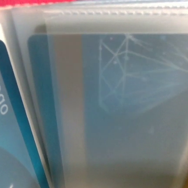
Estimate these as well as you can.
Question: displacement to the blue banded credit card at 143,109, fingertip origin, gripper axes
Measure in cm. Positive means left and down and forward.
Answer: -1.9, -4.5, -1.8

